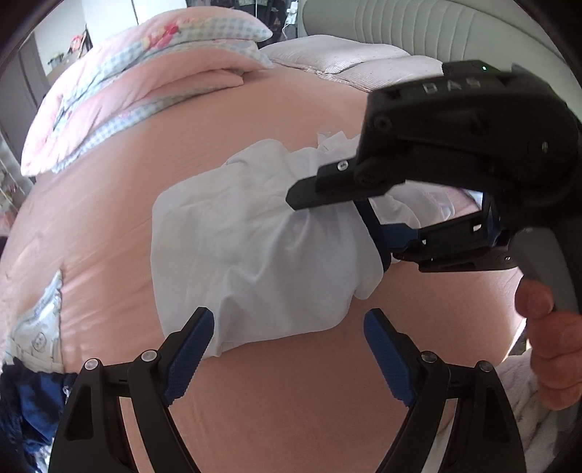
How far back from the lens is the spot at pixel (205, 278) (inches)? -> 5.8
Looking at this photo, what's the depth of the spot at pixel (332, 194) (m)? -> 0.101
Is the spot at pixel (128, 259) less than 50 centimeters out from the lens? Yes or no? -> yes
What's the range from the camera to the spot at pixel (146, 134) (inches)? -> 17.5
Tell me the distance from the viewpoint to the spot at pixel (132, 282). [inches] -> 8.5
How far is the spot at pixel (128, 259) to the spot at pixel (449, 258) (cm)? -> 32.2
